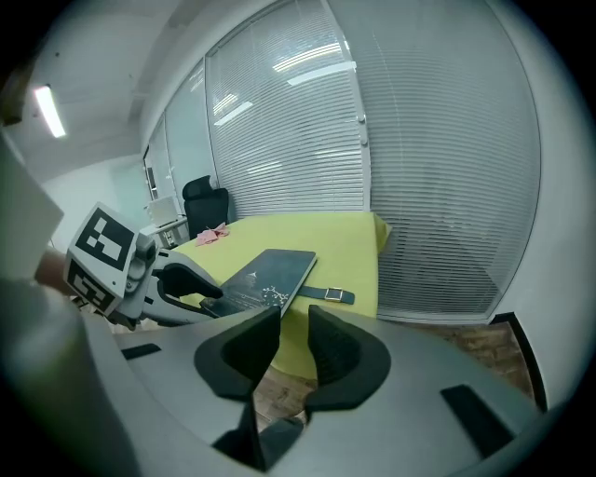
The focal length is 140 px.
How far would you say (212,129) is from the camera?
83.7 cm

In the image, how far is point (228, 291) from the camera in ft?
0.746

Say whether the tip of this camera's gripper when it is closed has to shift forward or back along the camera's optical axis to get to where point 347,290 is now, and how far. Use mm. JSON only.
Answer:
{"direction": "forward", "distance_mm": 105}

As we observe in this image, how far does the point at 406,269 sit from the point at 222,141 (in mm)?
1467

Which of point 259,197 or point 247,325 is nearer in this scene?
point 247,325

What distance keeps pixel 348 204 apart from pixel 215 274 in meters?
0.631

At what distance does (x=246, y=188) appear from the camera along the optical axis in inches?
35.74

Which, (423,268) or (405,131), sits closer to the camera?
(405,131)

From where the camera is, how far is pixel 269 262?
11.98 inches

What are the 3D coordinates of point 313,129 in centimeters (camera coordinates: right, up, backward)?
(7.3, 51.8, -59.5)

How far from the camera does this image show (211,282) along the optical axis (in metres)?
0.189

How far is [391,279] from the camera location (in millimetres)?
720

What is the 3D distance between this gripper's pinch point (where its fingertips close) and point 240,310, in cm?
12.4

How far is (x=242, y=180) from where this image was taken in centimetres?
89.5

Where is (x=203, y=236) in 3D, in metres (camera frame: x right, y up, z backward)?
(-0.461, -0.004, -0.608)

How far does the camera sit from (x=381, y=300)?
800 mm

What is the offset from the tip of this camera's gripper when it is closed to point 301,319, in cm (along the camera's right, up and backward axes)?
(1.1, -6.8, -7.8)

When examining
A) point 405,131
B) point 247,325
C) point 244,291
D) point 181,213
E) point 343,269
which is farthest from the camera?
point 181,213

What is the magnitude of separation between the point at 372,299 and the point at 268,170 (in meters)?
0.821

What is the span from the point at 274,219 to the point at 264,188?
247mm

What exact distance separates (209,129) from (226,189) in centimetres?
52.9

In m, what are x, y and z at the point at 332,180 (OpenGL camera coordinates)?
(0.170, 0.272, -0.658)

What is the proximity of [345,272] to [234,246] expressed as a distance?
0.372m

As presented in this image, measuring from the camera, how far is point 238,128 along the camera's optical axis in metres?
0.750

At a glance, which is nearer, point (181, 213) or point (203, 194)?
point (203, 194)

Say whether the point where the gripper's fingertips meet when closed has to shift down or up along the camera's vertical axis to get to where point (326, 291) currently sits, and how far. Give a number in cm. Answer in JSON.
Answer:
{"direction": "down", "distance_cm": 3.7}

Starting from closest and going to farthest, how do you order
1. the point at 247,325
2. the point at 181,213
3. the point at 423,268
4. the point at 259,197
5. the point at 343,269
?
the point at 247,325, the point at 343,269, the point at 423,268, the point at 259,197, the point at 181,213
